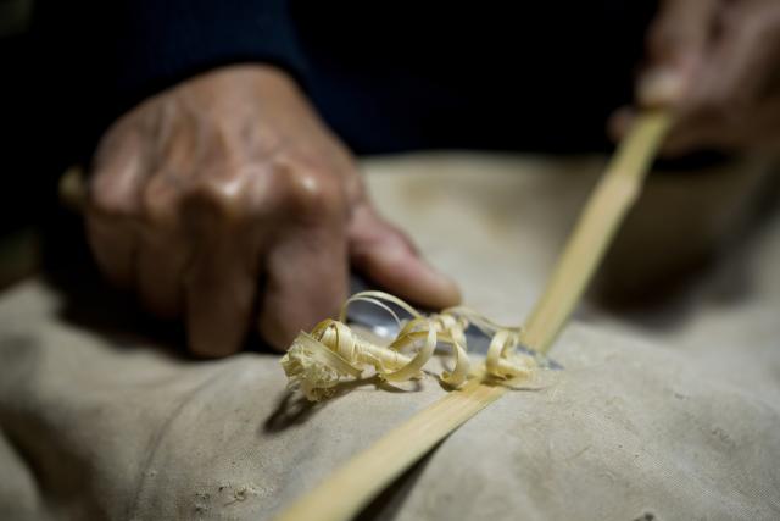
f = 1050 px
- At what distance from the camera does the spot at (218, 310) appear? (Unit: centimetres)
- 37.8 cm, roughly.
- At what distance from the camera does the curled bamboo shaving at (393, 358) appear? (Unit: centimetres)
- 32.8 cm, roughly.
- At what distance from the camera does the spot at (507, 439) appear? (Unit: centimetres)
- 30.3 cm, roughly.
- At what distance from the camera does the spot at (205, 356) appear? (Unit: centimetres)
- 38.8 cm, roughly.
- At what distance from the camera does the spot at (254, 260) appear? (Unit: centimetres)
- 37.6 cm, roughly.
